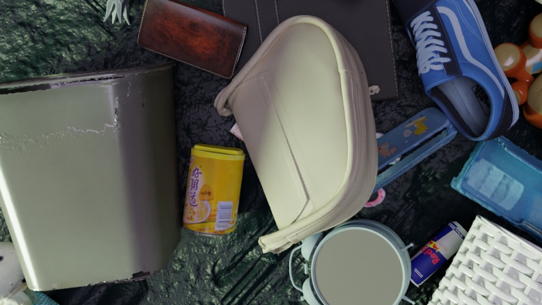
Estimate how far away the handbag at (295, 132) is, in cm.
66.9
